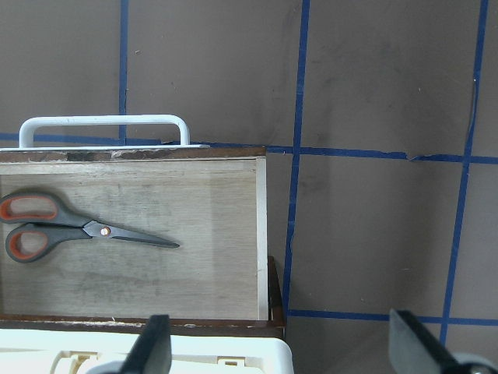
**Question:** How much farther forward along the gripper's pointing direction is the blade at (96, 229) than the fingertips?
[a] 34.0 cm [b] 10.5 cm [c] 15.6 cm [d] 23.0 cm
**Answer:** d

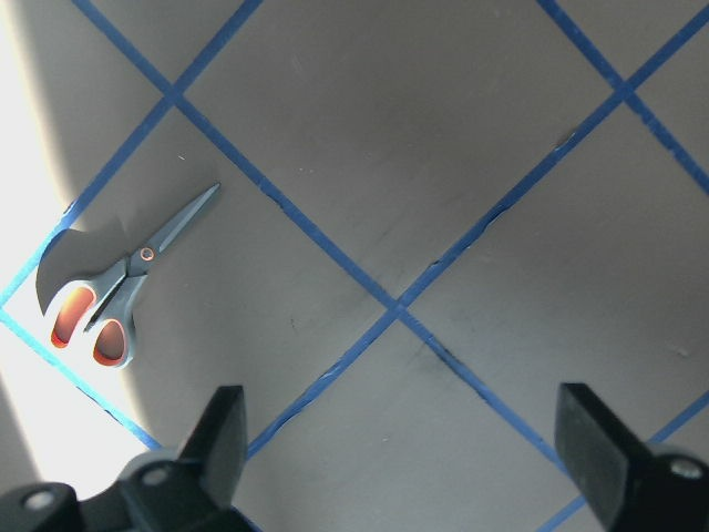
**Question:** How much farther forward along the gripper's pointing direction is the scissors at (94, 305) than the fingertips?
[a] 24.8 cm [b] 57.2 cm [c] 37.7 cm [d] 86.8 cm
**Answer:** a

